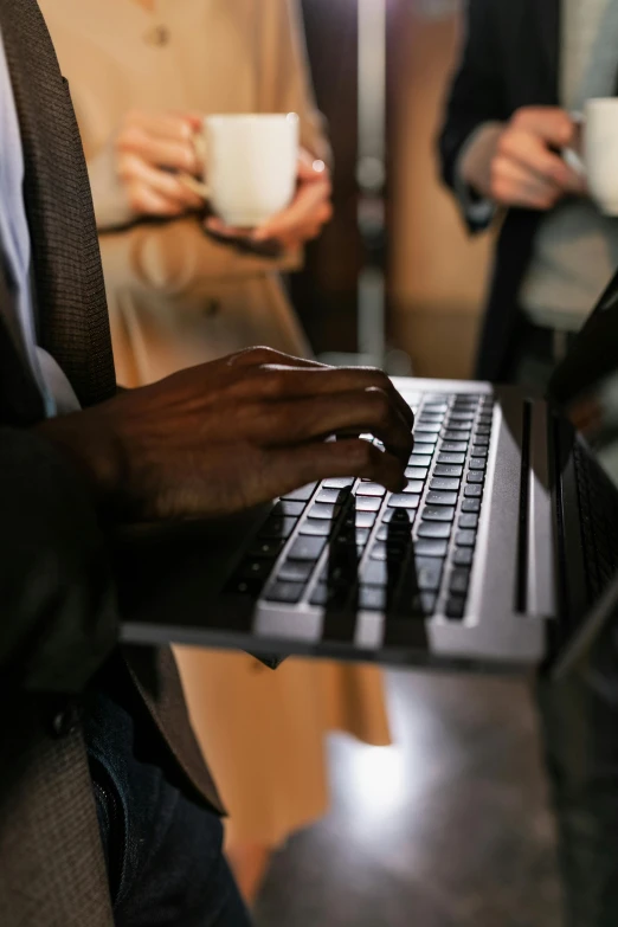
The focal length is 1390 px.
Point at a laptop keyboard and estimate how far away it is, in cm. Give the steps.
Location: (382, 526)
Edge pixels: (269, 602), (487, 457)
Apparent size = sqrt((487 - 269)**2 + (602 - 457)**2) = 262 px
Actual size ~ 14.7 cm
Depth = focal length * actual size / apparent size = 1390 * 14.7 / 262 = 78.0 cm
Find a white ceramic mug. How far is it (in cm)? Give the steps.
Location: (250, 165)
Edge pixels: (242, 227), (257, 114)
Apparent size = sqrt((257 - 242)**2 + (227 - 114)**2) = 114 px
Actual size ~ 9.7 cm
Depth = focal length * actual size / apparent size = 1390 * 9.7 / 114 = 118.3 cm
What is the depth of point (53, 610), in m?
0.704
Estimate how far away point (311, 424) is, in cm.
74.2
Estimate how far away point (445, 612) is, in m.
0.709
